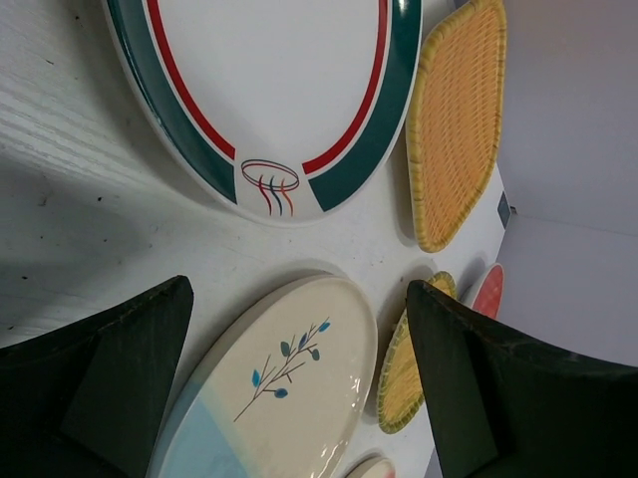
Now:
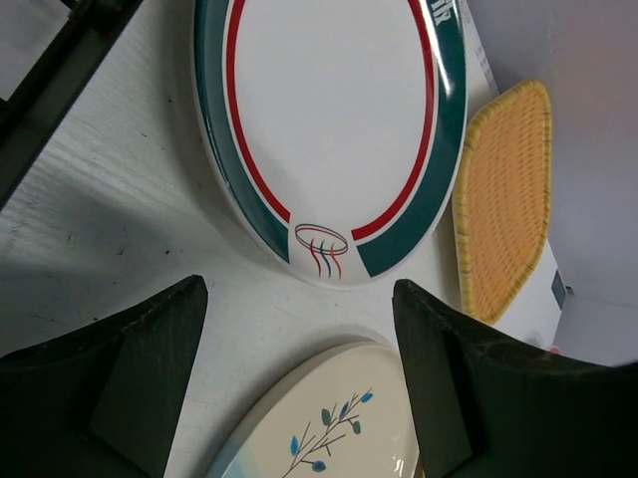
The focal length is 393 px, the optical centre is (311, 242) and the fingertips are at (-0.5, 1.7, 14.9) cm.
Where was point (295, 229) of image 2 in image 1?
[241, 166]
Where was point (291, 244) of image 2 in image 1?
[238, 182]
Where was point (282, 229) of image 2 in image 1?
[227, 167]
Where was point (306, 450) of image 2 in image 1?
[268, 380]
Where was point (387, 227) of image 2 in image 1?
[339, 159]
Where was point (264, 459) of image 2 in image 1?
[227, 393]
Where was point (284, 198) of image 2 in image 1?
[227, 132]
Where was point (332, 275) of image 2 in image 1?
[283, 212]
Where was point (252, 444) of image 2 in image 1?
[213, 382]
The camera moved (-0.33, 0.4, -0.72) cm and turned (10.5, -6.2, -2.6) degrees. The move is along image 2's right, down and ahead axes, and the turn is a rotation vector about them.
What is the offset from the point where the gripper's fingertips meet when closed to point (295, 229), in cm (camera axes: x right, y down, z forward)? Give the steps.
Same point in image 1: (241, 166)
Lens distortion: small
With the camera's turn undone = (241, 166) rotated by (-10.5, 6.2, 2.6) degrees = (287, 237)
Shift in x = 287 - 295 = -8 px, too small to triangulate
Depth by eye: about 18.8 cm
Right of the camera = (x - centre x) * depth / focal length = (295 - 311) * 18.8 / 393 = -0.8 cm
Down from the camera = (y - centre y) * depth / focal length = (229 - 242) * 18.8 / 393 = -0.6 cm
From the fingertips = (right, down, depth) - fingertips = (-0.8, -0.6, 18.8) - (-0.5, 1.7, 14.9) = (-0.3, -2.3, 3.9) cm
Between the fingers? no
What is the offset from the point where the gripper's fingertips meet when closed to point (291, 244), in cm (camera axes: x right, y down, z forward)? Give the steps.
Same point in image 1: (238, 182)
Lens distortion: small, but the parallax is too slight for a reliable depth
Depth by eye: about 18.1 cm
Right of the camera = (x - centre x) * depth / focal length = (291 - 311) * 18.1 / 393 = -0.9 cm
Down from the camera = (y - centre y) * depth / focal length = (244 - 242) * 18.1 / 393 = 0.1 cm
From the fingertips = (right, down, depth) - fingertips = (-0.9, 0.1, 18.1) - (-0.5, 1.7, 14.9) = (-0.4, -1.6, 3.2) cm
Between the fingers? no
